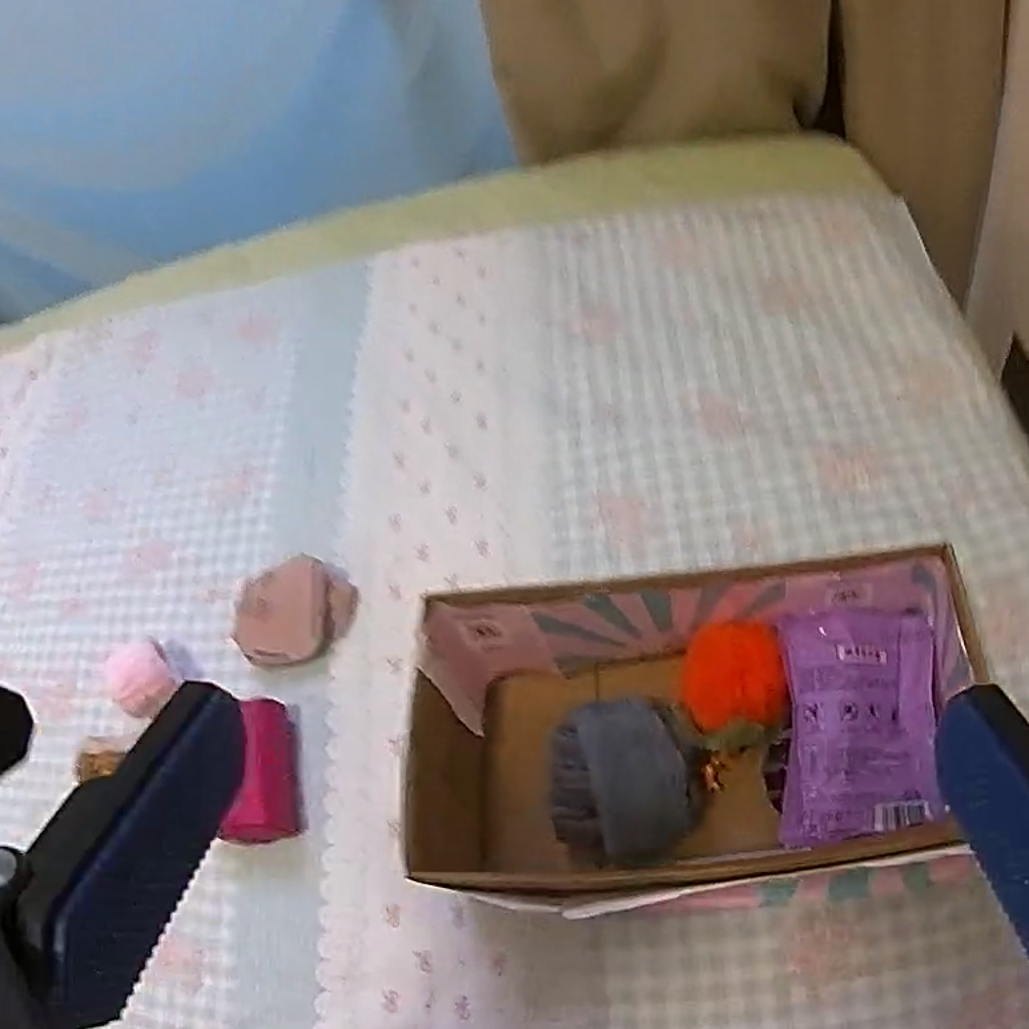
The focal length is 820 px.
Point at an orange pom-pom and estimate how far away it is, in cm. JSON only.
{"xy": [734, 674], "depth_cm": 43.7}
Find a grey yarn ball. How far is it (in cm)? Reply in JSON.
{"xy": [622, 775], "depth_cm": 40.8}
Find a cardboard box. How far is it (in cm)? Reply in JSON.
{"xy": [438, 790], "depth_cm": 41.5}
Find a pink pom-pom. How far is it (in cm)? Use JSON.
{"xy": [140, 674], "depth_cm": 51.3}
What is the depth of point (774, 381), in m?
0.624
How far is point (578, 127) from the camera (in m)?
0.843
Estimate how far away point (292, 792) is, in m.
0.484
